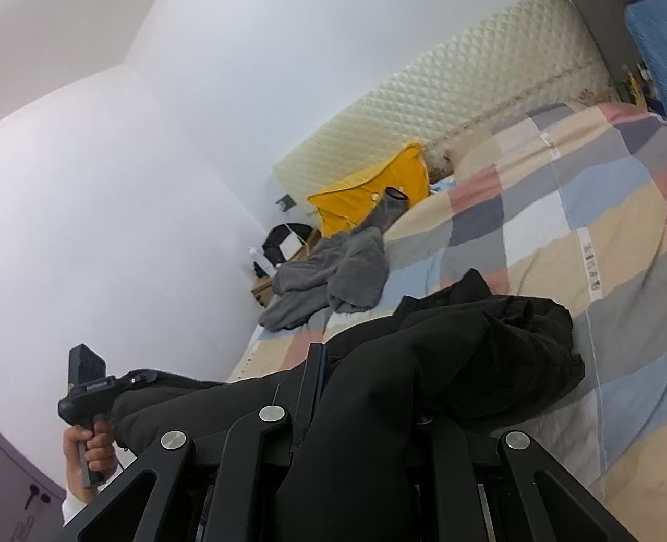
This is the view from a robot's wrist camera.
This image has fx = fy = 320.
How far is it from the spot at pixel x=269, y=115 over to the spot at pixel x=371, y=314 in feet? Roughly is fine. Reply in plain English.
roughly 4ft
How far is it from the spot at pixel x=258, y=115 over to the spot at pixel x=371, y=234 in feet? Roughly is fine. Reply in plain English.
roughly 3ft
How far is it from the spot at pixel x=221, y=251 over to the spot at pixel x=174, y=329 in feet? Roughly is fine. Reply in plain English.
roughly 2ft
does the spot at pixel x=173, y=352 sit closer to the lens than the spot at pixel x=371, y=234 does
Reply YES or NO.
NO
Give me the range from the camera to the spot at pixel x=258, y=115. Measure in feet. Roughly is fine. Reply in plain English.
I'd say 5ft.
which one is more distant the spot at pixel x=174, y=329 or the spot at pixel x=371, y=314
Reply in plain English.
Probably the spot at pixel x=174, y=329.
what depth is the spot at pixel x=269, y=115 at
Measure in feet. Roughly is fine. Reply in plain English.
The camera is 5ft from the spot at pixel x=269, y=115.
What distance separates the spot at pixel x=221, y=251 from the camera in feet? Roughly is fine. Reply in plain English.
The camera is 6ft from the spot at pixel x=221, y=251.
